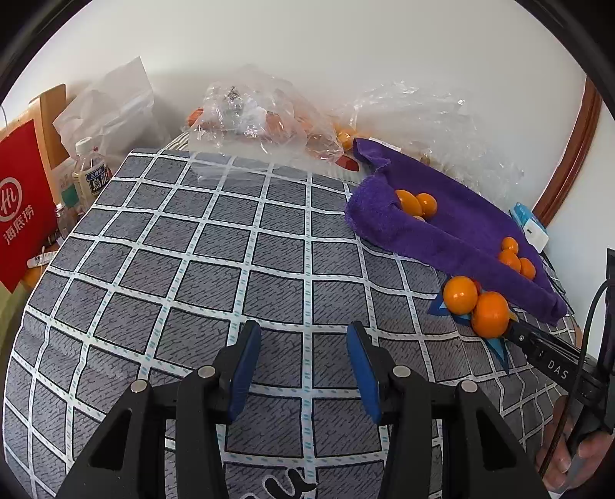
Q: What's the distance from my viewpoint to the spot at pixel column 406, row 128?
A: Approximately 14.1 in
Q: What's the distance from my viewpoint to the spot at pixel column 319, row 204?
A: Approximately 8.7 in
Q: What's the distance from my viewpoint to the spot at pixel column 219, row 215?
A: Approximately 7.2 in
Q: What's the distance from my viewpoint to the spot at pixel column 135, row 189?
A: Approximately 6.9 in
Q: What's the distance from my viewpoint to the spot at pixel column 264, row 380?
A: Approximately 4.4 in
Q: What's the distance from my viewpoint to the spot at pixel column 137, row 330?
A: Approximately 4.1 in
